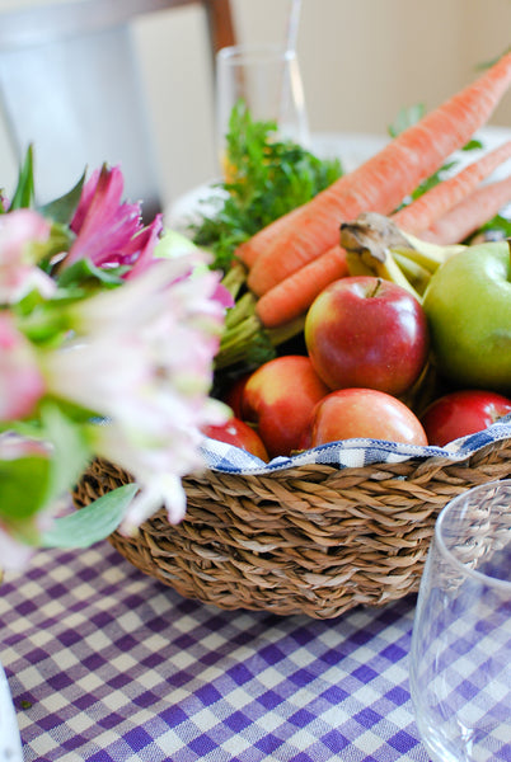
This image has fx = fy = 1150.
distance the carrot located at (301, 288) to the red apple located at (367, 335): 5 in
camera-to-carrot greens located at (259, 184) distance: 33 in
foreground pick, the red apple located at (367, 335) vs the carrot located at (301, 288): The red apple
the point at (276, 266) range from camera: 30 in
